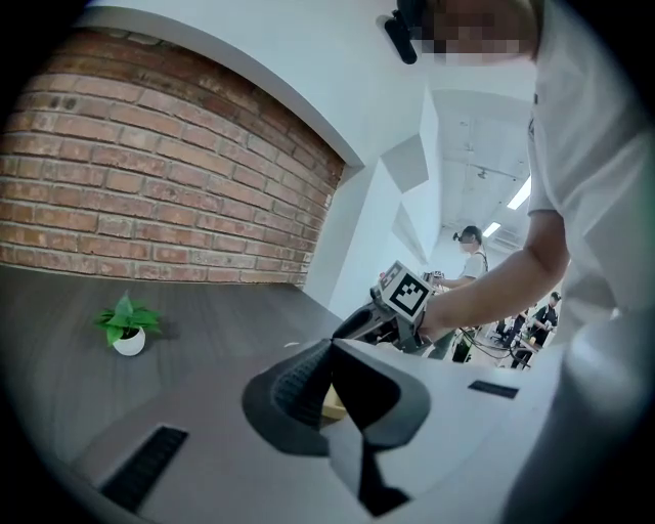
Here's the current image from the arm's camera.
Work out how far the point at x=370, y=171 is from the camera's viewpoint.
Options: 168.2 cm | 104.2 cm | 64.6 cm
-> 64.6 cm
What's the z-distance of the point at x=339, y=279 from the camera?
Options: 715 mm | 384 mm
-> 715 mm
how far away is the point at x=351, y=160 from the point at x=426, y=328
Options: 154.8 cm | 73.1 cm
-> 73.1 cm
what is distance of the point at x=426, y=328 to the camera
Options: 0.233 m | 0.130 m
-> 0.233 m
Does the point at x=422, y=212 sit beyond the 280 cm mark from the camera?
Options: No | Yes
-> No
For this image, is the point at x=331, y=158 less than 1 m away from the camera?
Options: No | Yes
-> Yes
